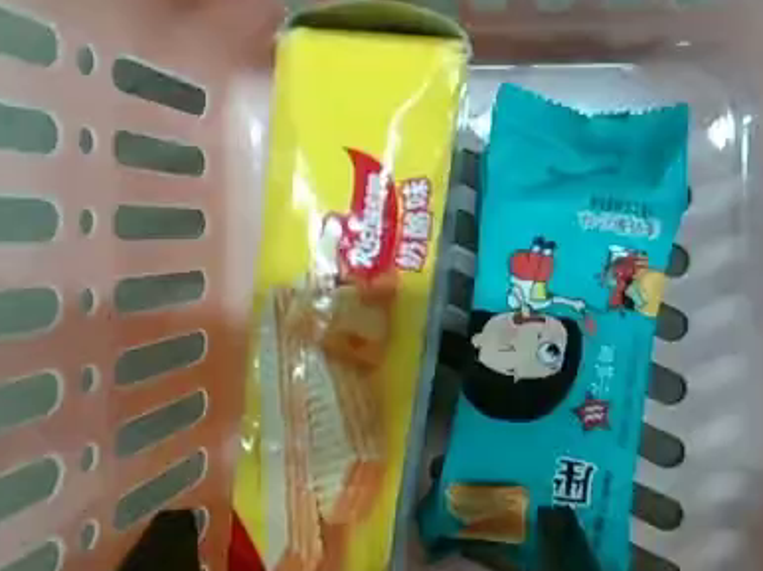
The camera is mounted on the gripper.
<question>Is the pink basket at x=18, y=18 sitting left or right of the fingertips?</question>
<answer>Left.</answer>
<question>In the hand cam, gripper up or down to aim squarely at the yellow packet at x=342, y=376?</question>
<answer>Up.</answer>
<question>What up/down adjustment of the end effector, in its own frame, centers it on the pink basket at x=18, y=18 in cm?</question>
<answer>10.0 cm up.</answer>
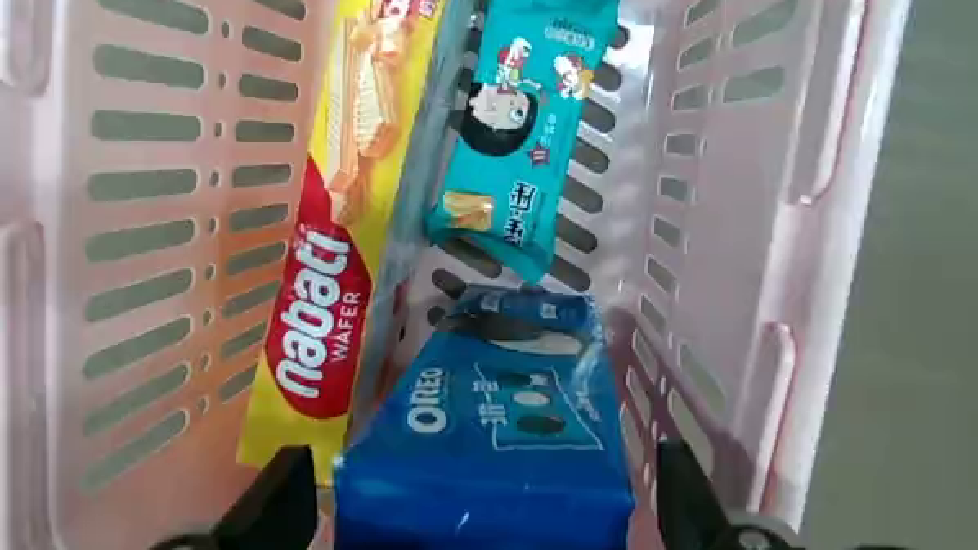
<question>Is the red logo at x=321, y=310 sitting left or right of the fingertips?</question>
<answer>Left.</answer>
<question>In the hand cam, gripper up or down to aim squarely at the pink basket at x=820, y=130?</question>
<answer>Up.</answer>
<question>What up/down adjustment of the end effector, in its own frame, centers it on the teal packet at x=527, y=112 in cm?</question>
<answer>8.9 cm up.</answer>
